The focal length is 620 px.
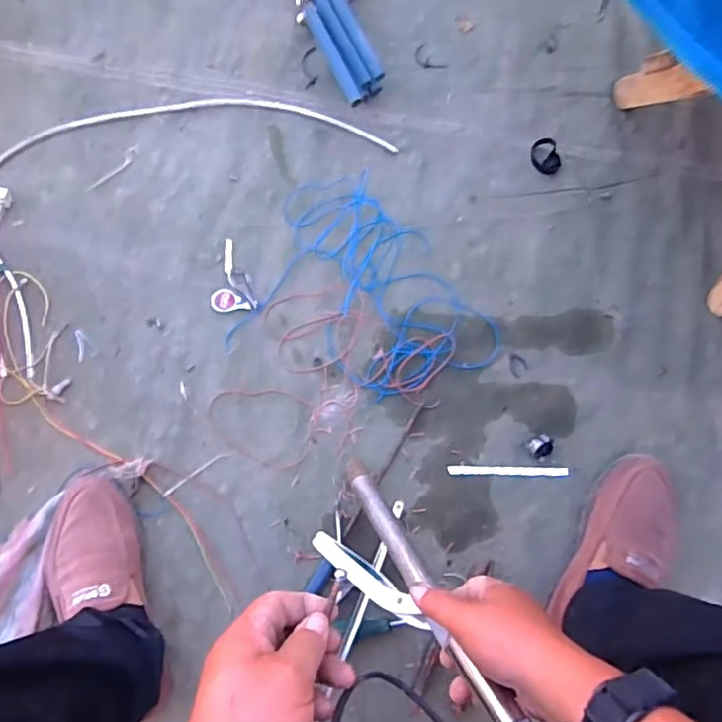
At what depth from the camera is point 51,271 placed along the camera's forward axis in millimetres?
695

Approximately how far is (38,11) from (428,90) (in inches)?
18.28

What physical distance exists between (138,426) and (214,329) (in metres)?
0.139

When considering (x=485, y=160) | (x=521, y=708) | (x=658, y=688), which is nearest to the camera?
(x=658, y=688)

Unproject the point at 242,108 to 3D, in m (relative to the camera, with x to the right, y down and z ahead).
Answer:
(-0.140, -0.295, 0.739)

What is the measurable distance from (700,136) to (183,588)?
80.8 cm

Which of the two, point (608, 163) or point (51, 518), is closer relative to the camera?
point (51, 518)

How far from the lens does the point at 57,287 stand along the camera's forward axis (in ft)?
2.278

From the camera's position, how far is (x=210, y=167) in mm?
730

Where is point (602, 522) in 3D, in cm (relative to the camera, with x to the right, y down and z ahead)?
(26.4, 17.9, 68.5)

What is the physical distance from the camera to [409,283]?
0.741m

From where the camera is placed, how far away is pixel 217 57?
2.450ft

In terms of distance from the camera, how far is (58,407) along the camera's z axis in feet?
2.230

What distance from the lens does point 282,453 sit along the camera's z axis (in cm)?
69.8

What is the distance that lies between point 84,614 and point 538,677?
41.0 cm

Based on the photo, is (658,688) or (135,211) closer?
(658,688)

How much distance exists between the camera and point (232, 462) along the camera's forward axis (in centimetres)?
69.6

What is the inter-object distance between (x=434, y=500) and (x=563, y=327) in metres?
0.249

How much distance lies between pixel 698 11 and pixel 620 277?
0.319m

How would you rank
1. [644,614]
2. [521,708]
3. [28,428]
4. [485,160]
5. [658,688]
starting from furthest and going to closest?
[485,160]
[28,428]
[644,614]
[521,708]
[658,688]

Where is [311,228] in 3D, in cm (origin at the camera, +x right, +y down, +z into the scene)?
(-6.0, -15.4, 73.7)

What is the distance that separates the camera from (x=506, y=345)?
2.399 feet

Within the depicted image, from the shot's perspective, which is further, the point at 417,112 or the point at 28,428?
the point at 417,112
